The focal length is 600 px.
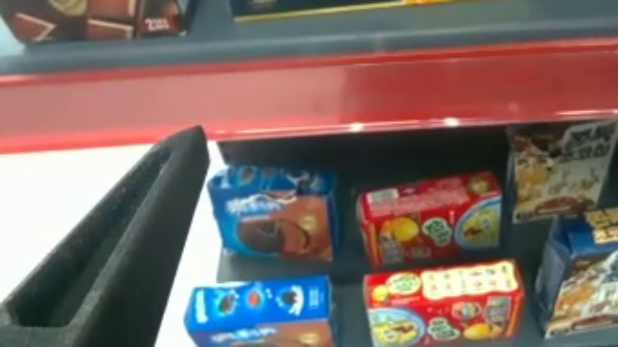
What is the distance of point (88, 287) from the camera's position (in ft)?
0.30

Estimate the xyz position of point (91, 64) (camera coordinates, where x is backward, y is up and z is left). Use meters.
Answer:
(-0.301, 0.052, 0.102)

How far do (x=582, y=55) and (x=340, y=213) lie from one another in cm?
40.7

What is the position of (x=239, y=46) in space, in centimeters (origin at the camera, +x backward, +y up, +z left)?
(-29.2, 6.1, 3.2)

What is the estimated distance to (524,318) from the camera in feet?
1.85

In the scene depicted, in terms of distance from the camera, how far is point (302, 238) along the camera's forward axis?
63.5 centimetres

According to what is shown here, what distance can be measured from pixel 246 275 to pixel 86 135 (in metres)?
0.36

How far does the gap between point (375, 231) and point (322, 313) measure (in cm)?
11.3

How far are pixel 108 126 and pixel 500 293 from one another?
360 millimetres

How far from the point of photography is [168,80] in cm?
29.5

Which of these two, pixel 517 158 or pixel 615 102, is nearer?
pixel 615 102

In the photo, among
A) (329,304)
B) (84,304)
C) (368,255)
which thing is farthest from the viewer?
(368,255)

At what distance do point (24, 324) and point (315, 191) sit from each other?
20.43 inches

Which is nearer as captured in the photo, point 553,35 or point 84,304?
point 84,304

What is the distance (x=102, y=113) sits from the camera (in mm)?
306

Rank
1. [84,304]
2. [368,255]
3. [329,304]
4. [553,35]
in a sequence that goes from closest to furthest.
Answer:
[84,304], [553,35], [329,304], [368,255]

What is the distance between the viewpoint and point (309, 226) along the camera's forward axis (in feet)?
2.04

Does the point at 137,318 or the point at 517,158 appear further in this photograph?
the point at 517,158

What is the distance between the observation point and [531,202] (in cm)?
61.9

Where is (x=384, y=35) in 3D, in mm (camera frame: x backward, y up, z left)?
(-281, 66, -37)

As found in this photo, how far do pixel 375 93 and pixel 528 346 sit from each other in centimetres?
37.9

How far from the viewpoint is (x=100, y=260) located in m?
0.10

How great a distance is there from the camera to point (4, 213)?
1.47 m
